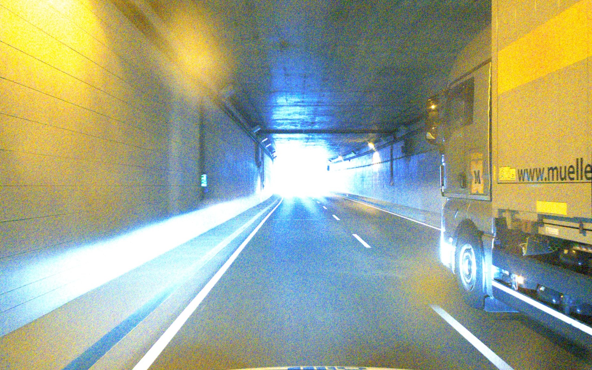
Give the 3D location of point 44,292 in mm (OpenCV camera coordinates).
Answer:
(-2597, 1072, 5052)

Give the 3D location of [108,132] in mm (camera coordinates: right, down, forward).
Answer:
(-2626, -650, 6809)

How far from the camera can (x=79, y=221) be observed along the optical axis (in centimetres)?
586

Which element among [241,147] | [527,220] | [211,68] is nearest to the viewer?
[527,220]

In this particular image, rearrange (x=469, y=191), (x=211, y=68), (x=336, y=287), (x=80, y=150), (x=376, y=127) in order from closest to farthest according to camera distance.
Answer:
(x=80, y=150) → (x=469, y=191) → (x=336, y=287) → (x=211, y=68) → (x=376, y=127)

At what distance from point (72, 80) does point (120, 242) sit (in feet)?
8.14

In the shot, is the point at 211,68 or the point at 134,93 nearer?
the point at 134,93

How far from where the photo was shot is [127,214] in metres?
7.55

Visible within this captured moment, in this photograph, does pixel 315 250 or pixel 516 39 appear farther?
pixel 315 250

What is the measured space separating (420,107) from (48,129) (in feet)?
61.7

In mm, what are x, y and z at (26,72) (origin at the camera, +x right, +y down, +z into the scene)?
(-2611, -989, 4742)

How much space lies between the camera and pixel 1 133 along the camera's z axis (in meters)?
4.33

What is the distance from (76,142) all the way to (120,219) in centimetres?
172

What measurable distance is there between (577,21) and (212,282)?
5864 millimetres

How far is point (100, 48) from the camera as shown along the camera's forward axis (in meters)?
6.55

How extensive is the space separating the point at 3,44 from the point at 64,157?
1427 mm

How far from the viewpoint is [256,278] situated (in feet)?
26.5

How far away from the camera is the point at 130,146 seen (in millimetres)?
7646

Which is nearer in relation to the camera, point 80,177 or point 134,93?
point 80,177

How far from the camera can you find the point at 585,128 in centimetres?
385

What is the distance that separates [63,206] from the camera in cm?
545

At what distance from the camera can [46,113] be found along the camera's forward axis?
5110 millimetres

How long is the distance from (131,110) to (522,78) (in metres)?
5.57
